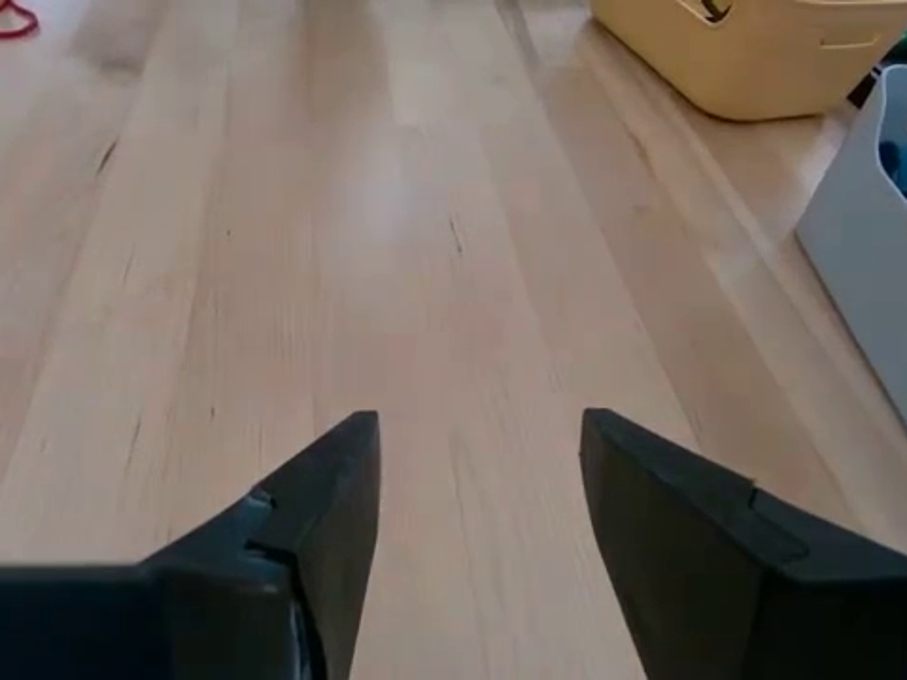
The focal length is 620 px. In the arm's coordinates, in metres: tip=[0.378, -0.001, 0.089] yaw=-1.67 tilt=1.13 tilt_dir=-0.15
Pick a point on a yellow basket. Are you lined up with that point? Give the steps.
Yellow basket: pixel (764, 65)
Where the gripper would land if lowered vertically: (419, 628)
Error right in the image ~ 0.195 m
Error up in the image ~ 0.304 m
Image right, in the arm's axes = (cos(yaw), sin(yaw)) = (cos(-1.67), sin(-1.67)) = (-0.099, -0.995)
Image up, in the arm's axes = (-sin(yaw), cos(yaw)) = (0.995, -0.099)
Move = error right * image right + error up * image up = 0.195 * (-0.099, -0.995) + 0.304 * (0.995, -0.099) = (0.283, -0.224) m
New position = tip + move = (0.378, -0.001) + (0.283, -0.224) = (0.661, -0.225) m
Length of the move = sqrt(0.283**2 + (-0.224)**2) = 0.361 m
Lined up (within 0.02 m)? 0.361 >= 0.02, so no
